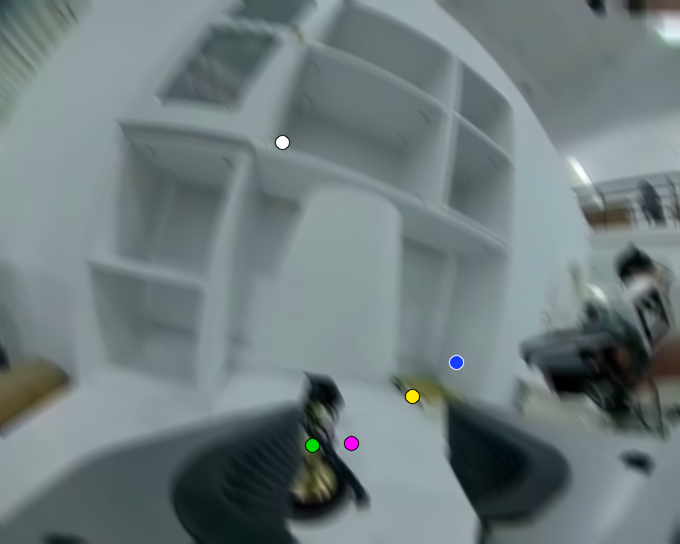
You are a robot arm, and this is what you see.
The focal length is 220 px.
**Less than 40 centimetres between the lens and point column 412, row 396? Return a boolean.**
False

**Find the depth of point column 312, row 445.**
21.7 centimetres.

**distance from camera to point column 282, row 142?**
61.8 centimetres.

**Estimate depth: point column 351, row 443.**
32.8 centimetres.

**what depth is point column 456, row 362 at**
60.7 centimetres.

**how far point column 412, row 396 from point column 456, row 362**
19.6 centimetres.

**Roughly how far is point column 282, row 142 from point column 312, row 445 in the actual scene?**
72.8 centimetres.

